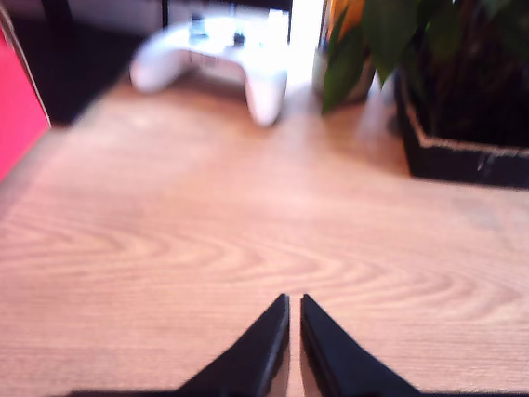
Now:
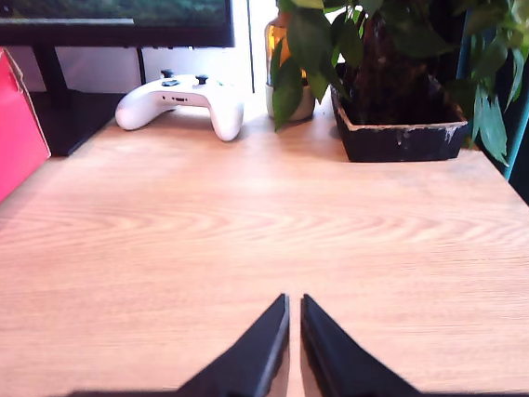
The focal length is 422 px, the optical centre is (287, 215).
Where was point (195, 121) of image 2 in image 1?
[225, 85]
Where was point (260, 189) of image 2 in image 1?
[301, 210]
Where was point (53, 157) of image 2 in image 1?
[54, 127]
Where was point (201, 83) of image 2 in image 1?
[237, 43]
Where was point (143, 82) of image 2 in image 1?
[165, 20]
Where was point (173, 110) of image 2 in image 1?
[199, 68]
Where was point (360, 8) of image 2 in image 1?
out of view
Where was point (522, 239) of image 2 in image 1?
out of view
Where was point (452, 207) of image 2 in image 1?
out of view
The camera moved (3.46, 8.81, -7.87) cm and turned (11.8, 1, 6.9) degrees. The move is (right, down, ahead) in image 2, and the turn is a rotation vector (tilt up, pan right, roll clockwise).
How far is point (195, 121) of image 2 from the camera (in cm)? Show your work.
In image 1: (225, 85)
Lens distortion: small
Without the rotation = (225, 85) rotated by (-11.8, -1, -6.9) degrees = (210, 184)
Disparity in y = 184 - 121 = 63 px
Pixels from centre = 184 - 215 = -31 px
Depth = (focal length × move down - pixels from centre × move ahead) / disparity = (422 × 8.81 - (-31) × (-7.87)) / 63 = (3717.82 - 243.97) / 63 = 3473.85 / 63 = 55.1 cm
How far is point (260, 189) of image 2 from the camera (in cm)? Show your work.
In image 1: (301, 210)
Lens distortion: small
Without the rotation = (301, 210) rotated by (-11.8, -1, -6.9) degrees = (298, 296)
Disparity in y = 296 - 189 = 107 px
Pixels from centre = 296 - 215 = 81 px
Depth = (focal length × move down - pixels from centre × move ahead) / disparity = (422 × 8.81 - 81 × (-7.87)) / 107 = (3717.82 - (-637.47)) / 107 = 4355.29 / 107 = 40.7 cm
